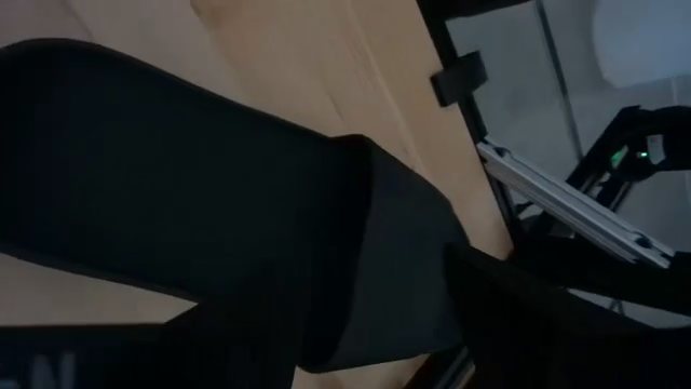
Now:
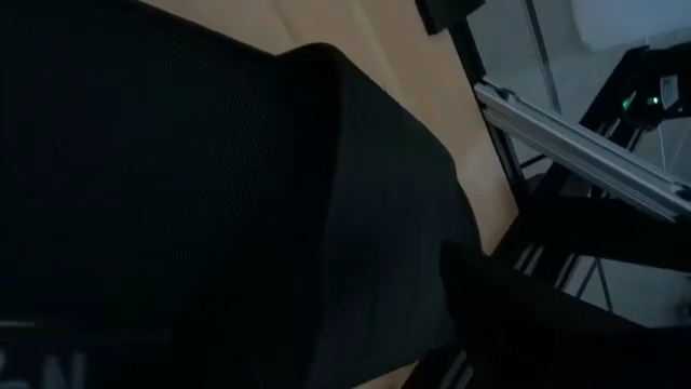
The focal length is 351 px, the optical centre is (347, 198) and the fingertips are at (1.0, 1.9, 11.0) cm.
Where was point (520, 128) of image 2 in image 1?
[514, 180]
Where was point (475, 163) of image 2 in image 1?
[476, 207]
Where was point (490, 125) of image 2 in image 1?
[490, 176]
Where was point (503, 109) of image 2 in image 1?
[500, 165]
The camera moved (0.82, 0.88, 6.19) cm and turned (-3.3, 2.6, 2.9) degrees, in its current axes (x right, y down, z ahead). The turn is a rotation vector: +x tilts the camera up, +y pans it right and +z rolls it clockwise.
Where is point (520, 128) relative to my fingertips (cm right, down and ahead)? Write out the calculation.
Match in image 1: (514, 180)
Lens distortion: small
Without the rotation = (514, 180) rotated by (3.3, -2.6, -2.9) degrees = (494, 152)
Shift in x = 494 - 520 = -26 px
Pixels from centre = 494 - 347 = 147 px
Depth = (focal length * move right - pixels from centre * move ahead) / shift = (351 * 0.82 - 147 * 6.19) / (-26) = (287.82 - 909.93) / (-26) = -622.11 / (-26) = 23.9 cm
Right of the camera = (x - centre x) * depth / focal length = (520 - 347) * 23.9 / 351 = 11.8 cm
Down from the camera = (y - centre y) * depth / focal length = (128 - 198) * 23.9 / 351 = -4.8 cm
Offset = (right, down, depth) - fingertips = (11.8, -4.8, 23.9) - (1.0, 1.9, 11.0) = (10.8, -6.7, 12.9) cm
Would the fingertips close on that exact spot? no
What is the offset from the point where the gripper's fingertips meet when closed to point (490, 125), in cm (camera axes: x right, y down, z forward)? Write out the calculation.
Match in image 1: (490, 176)
Lens distortion: small
Without the rotation = (490, 176) rotated by (3.3, -2.6, -2.9) degrees = (471, 149)
Shift in y = 149 - 125 = 24 px
Pixels from centre = 149 - 198 = -49 px
Depth = (focal length * move down - pixels from centre * move ahead) / shift = (351 * 0.88 - (-49) * 6.19) / 24 = (308.88 - (-303.31)) / 24 = 612.19 / 24 = 25.5 cm
Right of the camera = (x - centre x) * depth / focal length = (490 - 347) * 25.5 / 351 = 10.4 cm
Down from the camera = (y - centre y) * depth / focal length = (125 - 198) * 25.5 / 351 = -5.3 cm
Offset = (right, down, depth) - fingertips = (10.4, -5.3, 25.5) - (1.0, 1.9, 11.0) = (9.4, -7.2, 14.5) cm
Would the fingertips close on that exact spot? no
